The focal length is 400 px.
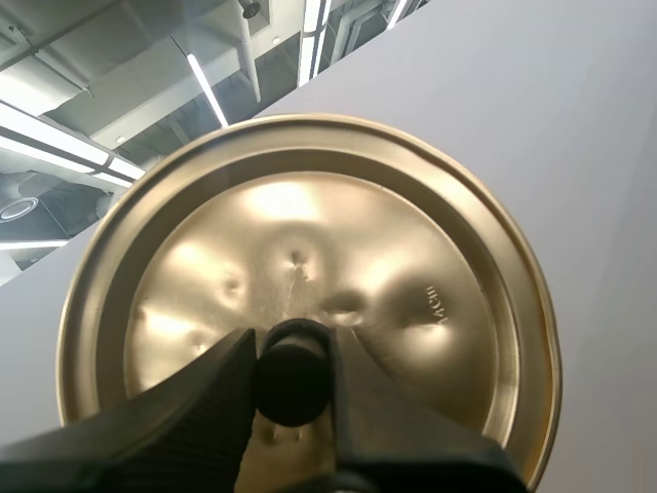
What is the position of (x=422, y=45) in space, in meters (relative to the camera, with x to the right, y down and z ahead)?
(0.111, -0.243, 0.496)

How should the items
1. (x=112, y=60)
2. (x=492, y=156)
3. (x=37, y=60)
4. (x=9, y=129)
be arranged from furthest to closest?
1. (x=112, y=60)
2. (x=37, y=60)
3. (x=9, y=129)
4. (x=492, y=156)

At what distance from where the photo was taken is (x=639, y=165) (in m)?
0.511

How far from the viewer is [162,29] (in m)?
1.655

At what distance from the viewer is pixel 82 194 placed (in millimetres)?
1404

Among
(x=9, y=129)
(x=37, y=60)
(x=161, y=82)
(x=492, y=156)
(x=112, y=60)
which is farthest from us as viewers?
(x=161, y=82)

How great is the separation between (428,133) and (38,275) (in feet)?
1.478

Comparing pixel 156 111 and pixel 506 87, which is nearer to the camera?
pixel 506 87

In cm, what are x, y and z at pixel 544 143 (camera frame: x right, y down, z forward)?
(26.2, -12.1, 49.4)

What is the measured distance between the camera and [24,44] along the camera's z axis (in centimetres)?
138.4

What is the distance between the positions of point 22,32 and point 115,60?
0.323m

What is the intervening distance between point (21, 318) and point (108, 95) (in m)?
1.605

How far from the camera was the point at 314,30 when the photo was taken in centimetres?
184.0

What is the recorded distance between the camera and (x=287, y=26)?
6.894 feet

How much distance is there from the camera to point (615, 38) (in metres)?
0.511

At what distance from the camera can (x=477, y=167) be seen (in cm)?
48.1

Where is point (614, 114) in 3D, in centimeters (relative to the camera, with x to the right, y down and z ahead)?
(35.8, -16.1, 50.5)

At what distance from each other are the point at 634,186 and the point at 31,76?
1849 millimetres

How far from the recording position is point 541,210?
1.621 ft

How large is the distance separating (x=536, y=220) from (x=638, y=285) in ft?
0.567

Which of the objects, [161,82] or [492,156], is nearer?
[492,156]

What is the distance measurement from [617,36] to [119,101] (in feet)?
5.982

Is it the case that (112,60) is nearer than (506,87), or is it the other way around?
(506,87)
